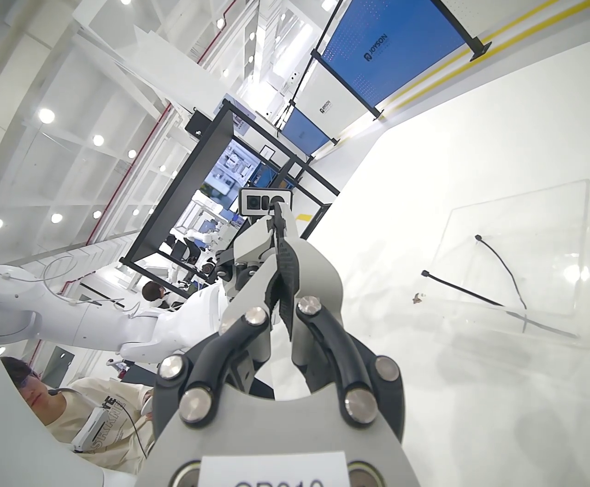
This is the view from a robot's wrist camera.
Which is farther from the spot the photo was taken from, the small brown scrap at (417,299) or pixel (347,187)? -> Pixel (347,187), I'd say.
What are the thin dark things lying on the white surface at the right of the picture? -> Black cable ties, by the look of them
Judge whether pixel (484,202) lies more than 0.5 m away from the camera. True or false? -> False.
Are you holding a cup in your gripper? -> No, there is no cup in my gripper.
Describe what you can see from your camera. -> My gripper reaches out over a white surface, with thin black tie-like strips and a clear sheet lying to the right. At the lower left, a person in a light top is near some white robotic equipment. Behind is a bright indoor space with ceiling lights, a black frame and blue and white panels.
Say how far the small brown scrap at (417,299) is from pixel (172,65). (in m) -> Best guess: 3.906 m.
